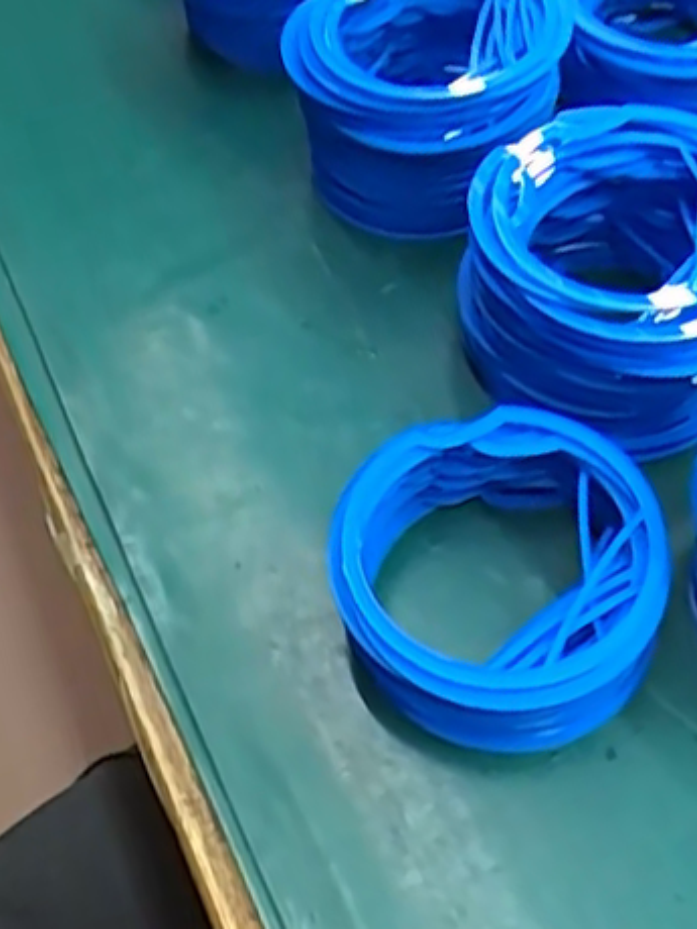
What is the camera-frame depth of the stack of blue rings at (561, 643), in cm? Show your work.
Edges: (499, 406), (499, 752)
True size across the view ~ 10.6 cm
Size in the image = 752 - 406 = 346 px
Focal length ~ 1120 px
Depth = focal length * true size / size in the image = 1120 * 10.6 / 346 = 34.3 cm
